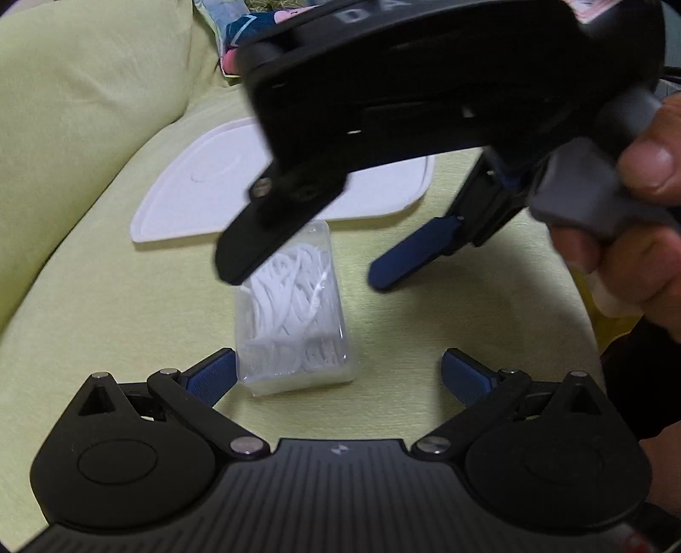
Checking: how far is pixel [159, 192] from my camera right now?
29.7 cm
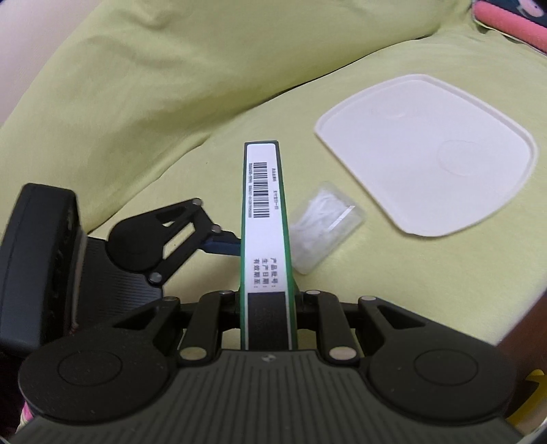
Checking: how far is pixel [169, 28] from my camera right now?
40.5 cm
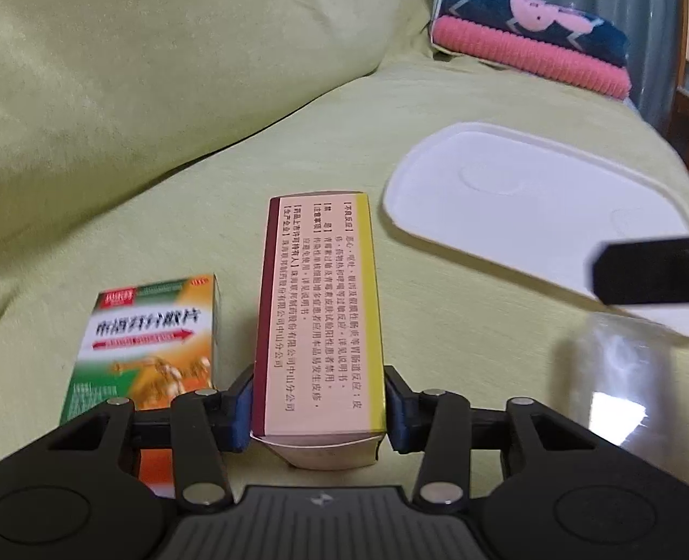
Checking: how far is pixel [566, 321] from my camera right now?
21.4 cm
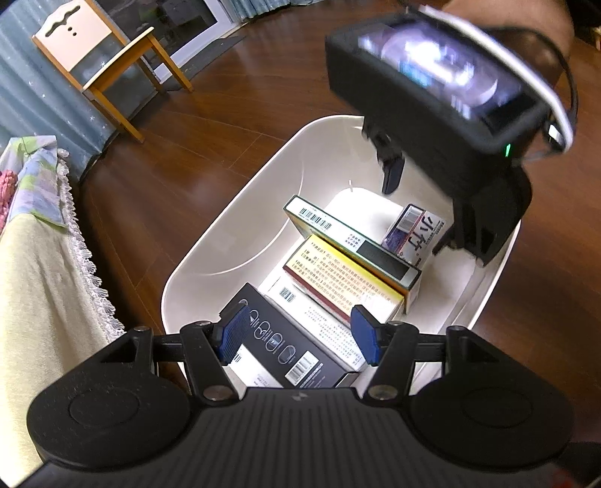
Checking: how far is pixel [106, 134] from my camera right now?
119.1 cm
